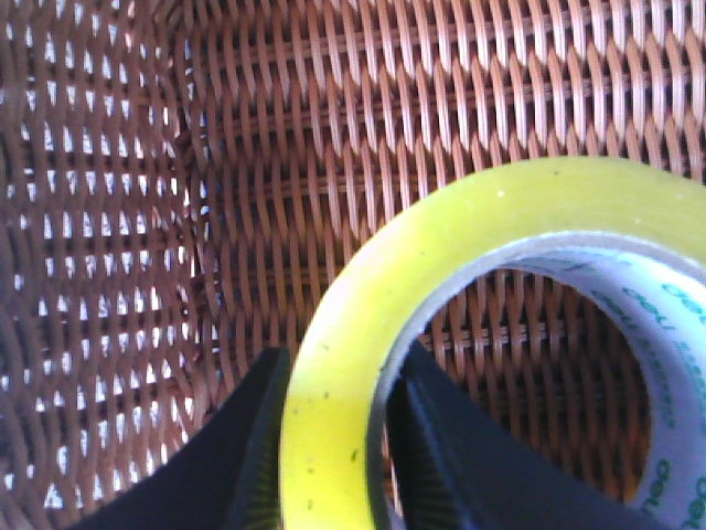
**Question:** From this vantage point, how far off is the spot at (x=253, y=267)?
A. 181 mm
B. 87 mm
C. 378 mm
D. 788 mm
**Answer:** A

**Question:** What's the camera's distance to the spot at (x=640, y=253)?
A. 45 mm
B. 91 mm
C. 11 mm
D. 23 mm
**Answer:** B

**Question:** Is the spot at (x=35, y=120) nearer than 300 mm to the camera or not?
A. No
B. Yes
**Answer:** B

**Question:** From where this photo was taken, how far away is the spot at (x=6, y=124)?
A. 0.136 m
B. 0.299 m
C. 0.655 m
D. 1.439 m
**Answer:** A

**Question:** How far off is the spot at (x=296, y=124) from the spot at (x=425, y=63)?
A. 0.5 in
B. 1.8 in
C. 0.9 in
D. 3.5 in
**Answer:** B

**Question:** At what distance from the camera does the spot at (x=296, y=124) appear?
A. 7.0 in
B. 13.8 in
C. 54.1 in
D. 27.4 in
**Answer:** A

